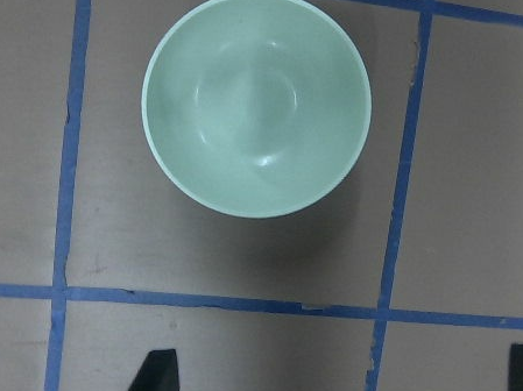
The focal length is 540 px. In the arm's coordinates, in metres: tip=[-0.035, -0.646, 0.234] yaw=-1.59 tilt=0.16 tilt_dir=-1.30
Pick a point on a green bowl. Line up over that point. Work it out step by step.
Green bowl: pixel (256, 105)
Going straight down, the gripper lands at: (267, 220)
Offset right in the picture ≈ -0.007 m
Offset up in the picture ≈ 0.086 m
Picture right, in the arm's axes = (cos(yaw), sin(yaw)) = (cos(-1.59), sin(-1.59)) = (-0.019, -1.000)
Picture up, in the arm's axes = (-sin(yaw), cos(yaw)) = (1.000, -0.019)
Move = offset right × picture right + offset up × picture up = -0.007 × (-0.019, -1.000) + 0.086 × (1.000, -0.019) = (0.086, 0.005) m
Target = tip + move = (-0.035, -0.646) + (0.086, 0.005) = (0.051, -0.641) m
Distance to move = √(0.086² + 0.005²) = 0.086 m
Lined up before the move (within 0.02 m)? 0.086 ≥ 0.02, so no
